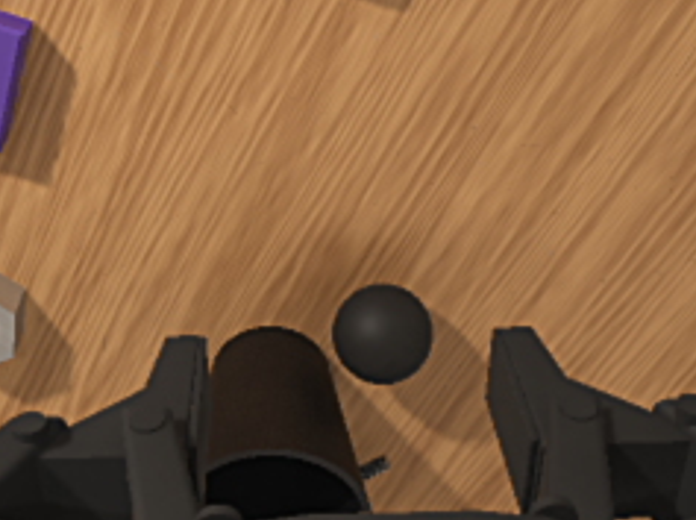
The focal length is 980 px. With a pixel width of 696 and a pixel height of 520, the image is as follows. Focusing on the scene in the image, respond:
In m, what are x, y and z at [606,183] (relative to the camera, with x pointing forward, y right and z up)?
(0.411, 0.106, 0.031)

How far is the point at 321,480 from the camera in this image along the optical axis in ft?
1.386

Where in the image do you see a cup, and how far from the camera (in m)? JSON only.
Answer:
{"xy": [280, 415], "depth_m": 0.371}

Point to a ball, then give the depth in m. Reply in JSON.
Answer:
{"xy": [383, 333], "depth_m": 0.395}

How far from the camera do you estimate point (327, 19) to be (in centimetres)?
36.7

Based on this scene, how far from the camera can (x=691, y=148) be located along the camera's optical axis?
0.406 m

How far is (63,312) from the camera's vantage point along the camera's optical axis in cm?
42.6

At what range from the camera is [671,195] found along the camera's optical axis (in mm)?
416

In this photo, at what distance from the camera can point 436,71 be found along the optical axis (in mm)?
381

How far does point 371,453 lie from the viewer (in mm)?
479

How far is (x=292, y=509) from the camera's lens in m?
0.419

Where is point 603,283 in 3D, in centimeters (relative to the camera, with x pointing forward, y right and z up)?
(43.7, 11.1, -1.0)
